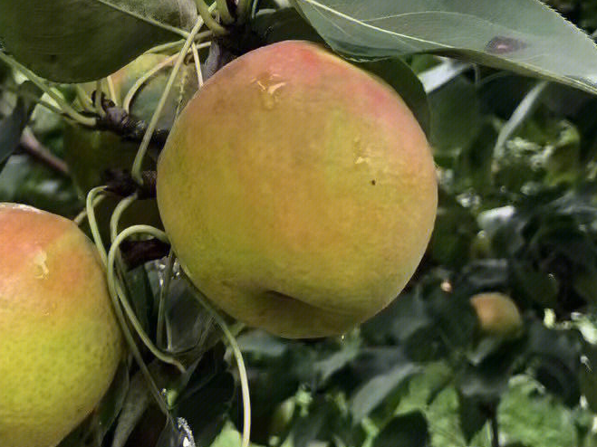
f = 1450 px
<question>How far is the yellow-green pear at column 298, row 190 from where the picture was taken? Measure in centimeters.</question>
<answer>~33.9 cm</answer>
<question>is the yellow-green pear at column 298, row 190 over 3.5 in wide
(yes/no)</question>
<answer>no</answer>
